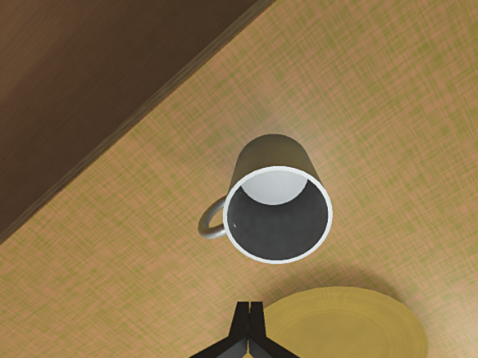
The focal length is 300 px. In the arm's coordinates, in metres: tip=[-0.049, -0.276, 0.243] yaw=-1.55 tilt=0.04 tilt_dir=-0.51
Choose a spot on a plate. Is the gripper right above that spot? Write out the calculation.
Plate: pixel (346, 339)
Going straight down, the gripper lands at: (257, 176)
Offset right in the picture ≈ 0.119 m
Offset up in the picture ≈ -0.242 m
Picture right, in the arm's axes = (cos(yaw), sin(yaw)) = (cos(-1.55), sin(-1.55)) = (0.021, -1.000)
Picture up, in the arm's axes = (-sin(yaw), cos(yaw)) = (1.000, 0.021)
Move = offset right * picture right + offset up * picture up = 0.119 * (0.021, -1.000) + (-0.242) * (1.000, 0.021) = (-0.240, -0.124) m
Target = tip + move = (-0.049, -0.276) + (-0.240, -0.124) = (-0.289, -0.400) m
Distance to move = sqrt((-0.240)^2 + (-0.124)^2) = 0.270 m
Lined up (within 0.02 m)? 0.270 >= 0.02, so no
